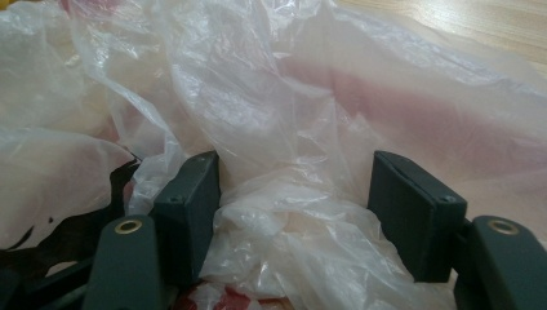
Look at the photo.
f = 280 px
> Can you tell how far the point at (542, 198) is from the camera? Answer in millimeters.
90mm
> From the camera, how far is the point at (199, 141)? Answer in millimeters.
104mm
> Out of the point at (283, 278) and the point at (285, 60), which one is the farther away?
the point at (285, 60)
> Report the depth value at the point at (178, 208). Answer in millimeters.
68mm
> How far does the point at (529, 176) lie from the point of view of this shot? Answer in millimeters.
93mm
> How far does the point at (285, 60) sit from the point at (283, 278)? Answer in millimeters.
88mm
> The point at (303, 255) — depth? Answer in millimeters.
81mm
> how far is the point at (529, 176) from the point at (303, 255) in real life
Answer in millimeters.
81mm
